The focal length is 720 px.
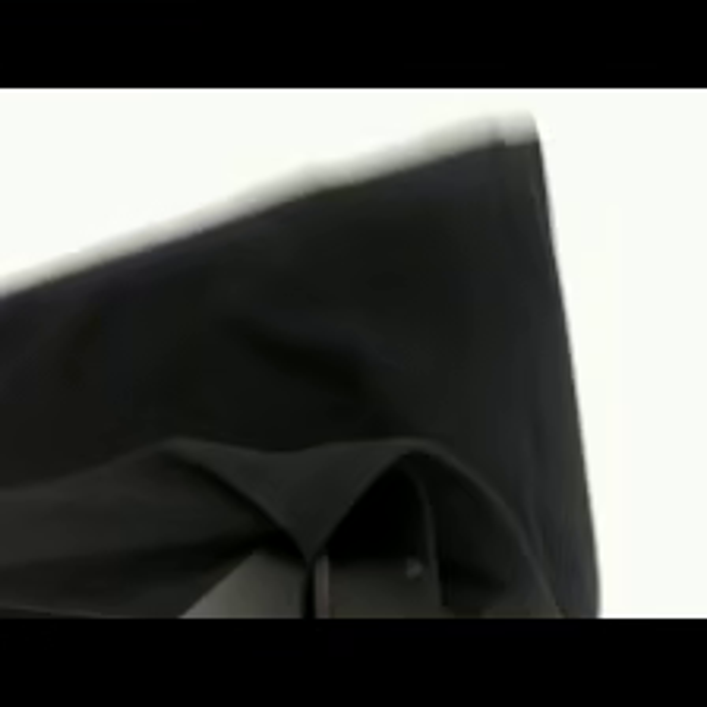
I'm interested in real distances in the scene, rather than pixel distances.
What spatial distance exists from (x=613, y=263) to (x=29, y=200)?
0.851 ft

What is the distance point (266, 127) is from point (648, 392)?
0.170m

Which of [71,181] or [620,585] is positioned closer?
[620,585]

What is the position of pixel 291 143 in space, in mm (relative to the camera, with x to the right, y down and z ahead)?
(-6, -96, 277)

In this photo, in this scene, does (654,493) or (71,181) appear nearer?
(654,493)

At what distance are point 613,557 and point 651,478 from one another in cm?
2.8

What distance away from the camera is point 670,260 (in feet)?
0.719

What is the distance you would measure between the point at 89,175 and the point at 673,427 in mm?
258

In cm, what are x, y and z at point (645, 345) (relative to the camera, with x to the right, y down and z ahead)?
(10.4, -1.5, 22.3)

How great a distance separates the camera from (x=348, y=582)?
0.486 feet

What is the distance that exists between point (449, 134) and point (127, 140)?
0.145 m

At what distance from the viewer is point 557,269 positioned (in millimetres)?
234

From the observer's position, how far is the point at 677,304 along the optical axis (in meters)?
0.218

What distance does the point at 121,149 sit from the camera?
12.46 inches

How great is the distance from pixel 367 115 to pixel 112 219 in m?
0.125

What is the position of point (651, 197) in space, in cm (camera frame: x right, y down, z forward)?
(10.5, -6.0, 22.1)

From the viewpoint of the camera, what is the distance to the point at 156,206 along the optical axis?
0.309 metres

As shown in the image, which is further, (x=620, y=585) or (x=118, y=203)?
(x=118, y=203)

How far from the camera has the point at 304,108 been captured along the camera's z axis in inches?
10.79

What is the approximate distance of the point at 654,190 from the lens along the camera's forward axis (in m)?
0.221

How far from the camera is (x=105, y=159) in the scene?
0.321m
